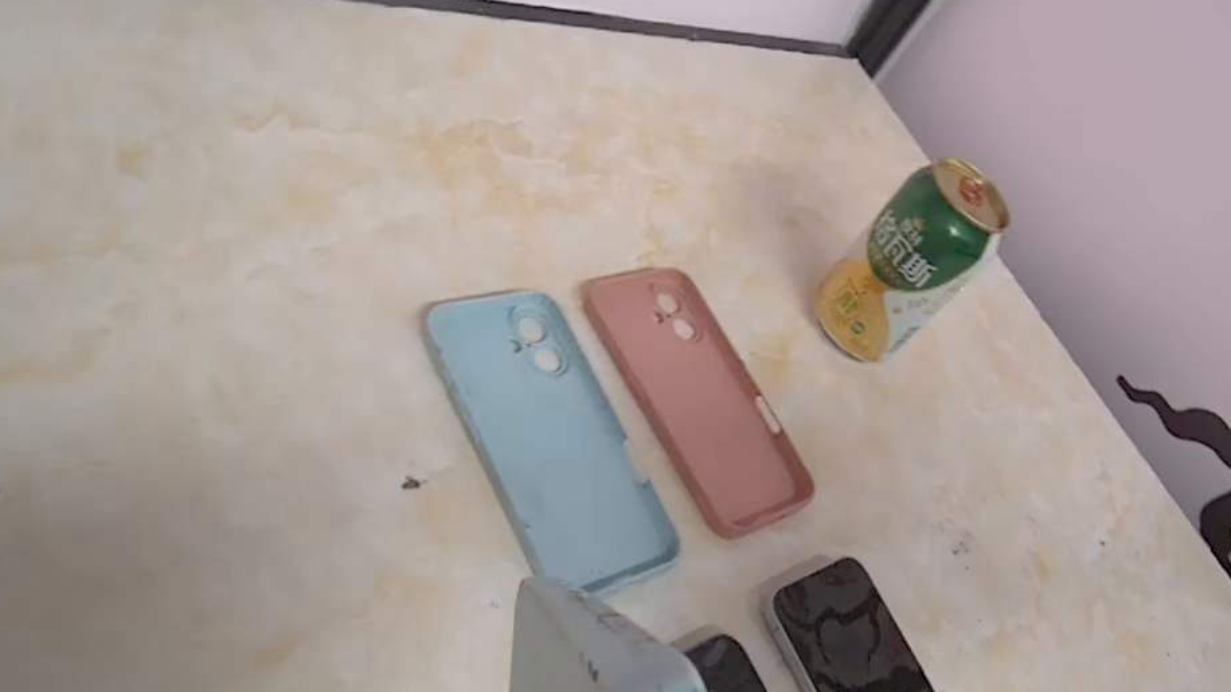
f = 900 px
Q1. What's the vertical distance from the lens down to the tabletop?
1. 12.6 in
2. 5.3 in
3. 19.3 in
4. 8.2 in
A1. 1

